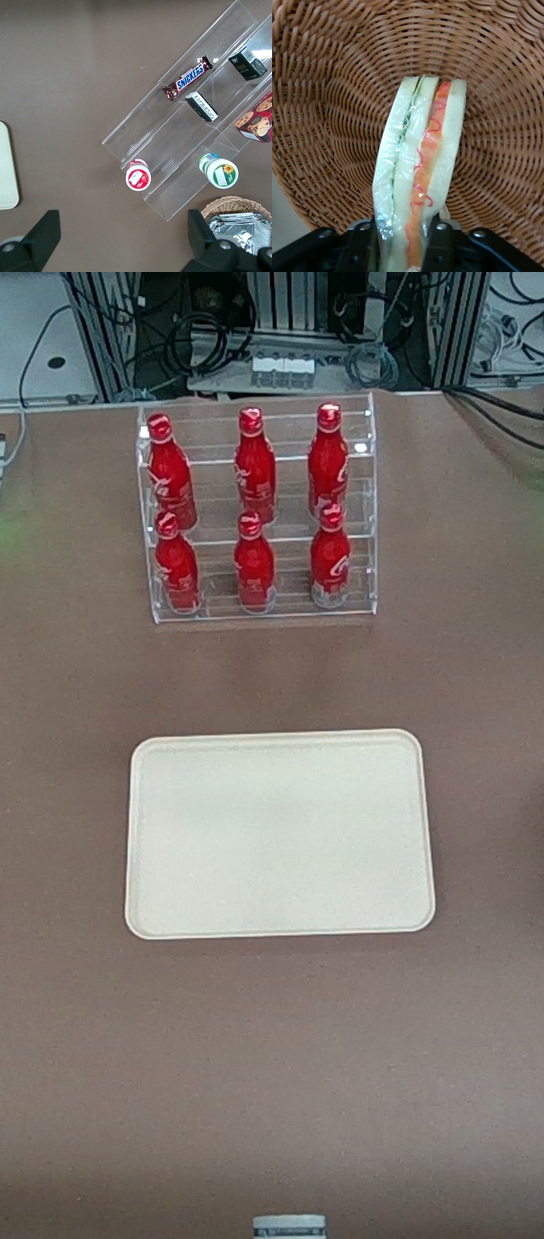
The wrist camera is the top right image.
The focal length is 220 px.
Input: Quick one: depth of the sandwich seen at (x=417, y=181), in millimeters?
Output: approx. 129mm
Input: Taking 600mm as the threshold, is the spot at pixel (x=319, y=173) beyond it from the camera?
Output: no
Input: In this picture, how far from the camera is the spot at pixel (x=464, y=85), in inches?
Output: approx. 6.1in
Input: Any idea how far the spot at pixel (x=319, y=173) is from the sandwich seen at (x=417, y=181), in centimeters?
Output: approx. 14.6cm
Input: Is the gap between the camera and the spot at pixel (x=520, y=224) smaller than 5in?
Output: no
